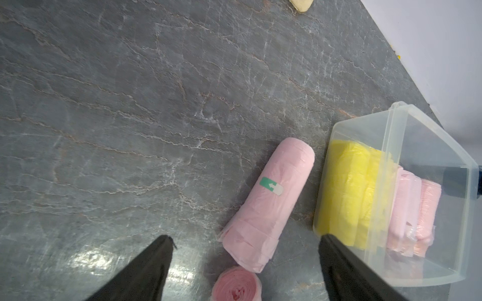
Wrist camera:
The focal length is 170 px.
Operator: how far to strafe and how far to raise or lower to aim at the storage box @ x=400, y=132
I need it in millimetres. No need to be exact. Use signs: + is left and down.
Robot: [-177, -18]
Operator: Would the gripper still be short of the storage box after advancing 200mm in the direction it points? Return a boolean.
Robot: False
Operator: The green arrow sticker closer than 40mm to the fingertips? Return a boolean.
Robot: False
Operator: Give me the depth of the pink roll @ x=250, y=234. I need it in millimetres. No need to be exact.
Robot: 168
